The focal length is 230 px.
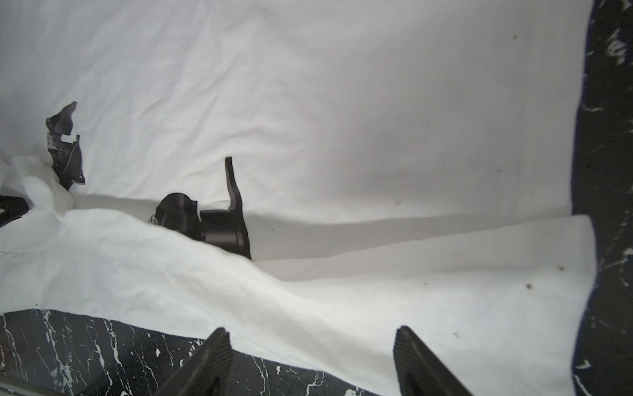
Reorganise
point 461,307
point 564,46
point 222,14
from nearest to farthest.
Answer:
1. point 564,46
2. point 461,307
3. point 222,14

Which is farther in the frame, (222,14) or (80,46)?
(80,46)

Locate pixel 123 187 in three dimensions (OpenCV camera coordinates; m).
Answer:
(-0.188, -0.010, 0.225)

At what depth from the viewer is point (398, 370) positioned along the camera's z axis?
0.091 meters

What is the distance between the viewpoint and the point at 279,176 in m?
0.172

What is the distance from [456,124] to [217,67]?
16.8 centimetres

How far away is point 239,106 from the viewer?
0.573ft

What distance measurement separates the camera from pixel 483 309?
0.468ft

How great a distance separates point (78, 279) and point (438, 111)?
0.398 metres

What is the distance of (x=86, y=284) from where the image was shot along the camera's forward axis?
10.43 inches

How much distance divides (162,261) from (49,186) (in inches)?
6.87

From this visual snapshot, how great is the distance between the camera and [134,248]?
0.230 meters

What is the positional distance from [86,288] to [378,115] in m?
0.360

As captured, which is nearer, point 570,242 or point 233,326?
point 570,242

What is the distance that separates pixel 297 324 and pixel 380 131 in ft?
0.481

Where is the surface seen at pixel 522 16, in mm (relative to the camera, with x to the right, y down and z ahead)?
(103, -84, 121)

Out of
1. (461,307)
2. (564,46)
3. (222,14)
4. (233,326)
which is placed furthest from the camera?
(233,326)

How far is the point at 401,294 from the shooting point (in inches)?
6.16

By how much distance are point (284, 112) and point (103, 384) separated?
0.403 metres

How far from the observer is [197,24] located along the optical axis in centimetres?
17.7

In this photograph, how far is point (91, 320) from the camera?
28.3 centimetres

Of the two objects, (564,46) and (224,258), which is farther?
(224,258)

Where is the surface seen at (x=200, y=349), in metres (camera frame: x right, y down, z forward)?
(-0.037, 0.044, 0.072)
